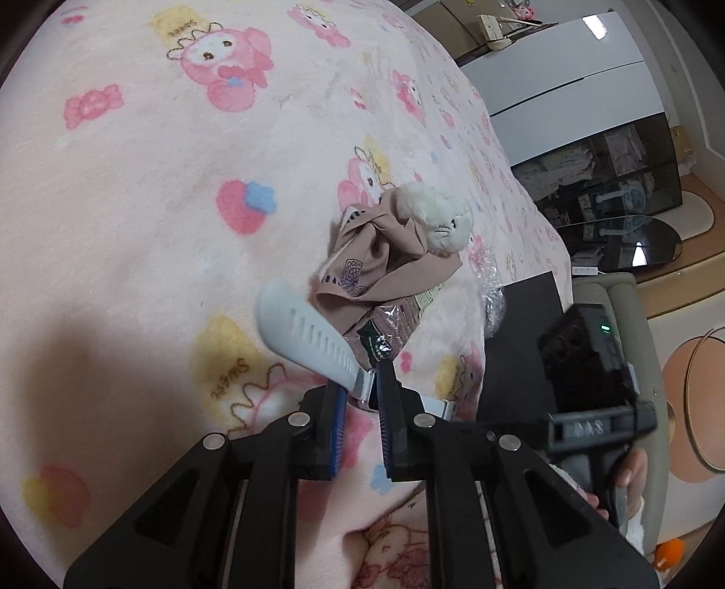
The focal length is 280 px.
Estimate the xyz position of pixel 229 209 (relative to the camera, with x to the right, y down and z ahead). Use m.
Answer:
(-0.057, -0.038, 0.109)

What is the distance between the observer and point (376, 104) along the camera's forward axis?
0.735ft

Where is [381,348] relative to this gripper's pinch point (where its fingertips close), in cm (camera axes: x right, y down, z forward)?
(1.3, -0.3, 3.4)

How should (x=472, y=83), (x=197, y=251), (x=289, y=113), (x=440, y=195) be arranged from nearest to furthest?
(x=197, y=251) → (x=289, y=113) → (x=440, y=195) → (x=472, y=83)

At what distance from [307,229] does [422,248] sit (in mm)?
78

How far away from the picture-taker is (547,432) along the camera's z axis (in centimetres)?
8.4

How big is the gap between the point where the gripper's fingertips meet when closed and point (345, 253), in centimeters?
5.6

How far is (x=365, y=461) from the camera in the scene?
0.410 ft

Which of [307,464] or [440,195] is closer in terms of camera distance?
[307,464]

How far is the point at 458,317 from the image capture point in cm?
25.2

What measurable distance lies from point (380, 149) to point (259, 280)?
164mm

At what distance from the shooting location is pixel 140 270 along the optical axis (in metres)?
0.076

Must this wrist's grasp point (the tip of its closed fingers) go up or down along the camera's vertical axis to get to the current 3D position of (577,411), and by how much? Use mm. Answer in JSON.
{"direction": "down", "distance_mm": 36}

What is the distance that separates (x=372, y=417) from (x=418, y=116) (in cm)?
33.5

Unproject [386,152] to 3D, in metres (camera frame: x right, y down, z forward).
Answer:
(0.022, -0.123, 0.218)

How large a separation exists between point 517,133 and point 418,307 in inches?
74.06

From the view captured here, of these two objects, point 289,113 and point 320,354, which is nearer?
point 320,354

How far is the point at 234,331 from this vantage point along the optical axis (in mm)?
101

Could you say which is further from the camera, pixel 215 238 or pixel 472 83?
pixel 472 83

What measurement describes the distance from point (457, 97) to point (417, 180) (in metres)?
0.642

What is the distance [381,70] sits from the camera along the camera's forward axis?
24.0cm

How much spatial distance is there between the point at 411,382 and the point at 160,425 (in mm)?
152

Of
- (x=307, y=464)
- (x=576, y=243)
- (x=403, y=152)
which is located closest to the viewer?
(x=307, y=464)

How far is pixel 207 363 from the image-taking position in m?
0.090

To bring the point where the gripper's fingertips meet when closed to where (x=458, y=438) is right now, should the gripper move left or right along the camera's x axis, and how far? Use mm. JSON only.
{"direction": "right", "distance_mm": 28}

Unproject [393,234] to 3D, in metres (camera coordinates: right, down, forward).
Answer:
(0.019, -0.035, 0.157)

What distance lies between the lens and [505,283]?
1.390 ft
